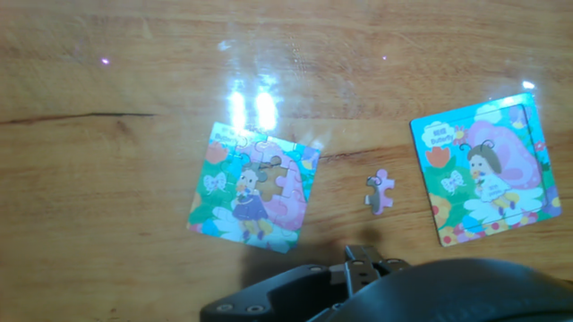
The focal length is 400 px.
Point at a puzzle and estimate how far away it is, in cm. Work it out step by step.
Position in the image: (234, 216)
Edge pixels: (200, 175), (307, 203)
Apparent size = √((307 - 200)² + (203 - 175)²) = 111 px
Actual size ≈ 12.1 cm
Depth = focal length × actual size / apparent size = 400 × 12.1 / 111 = 43.6 cm
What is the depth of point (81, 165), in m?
0.43
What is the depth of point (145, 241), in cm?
43.6
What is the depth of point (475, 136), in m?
0.47
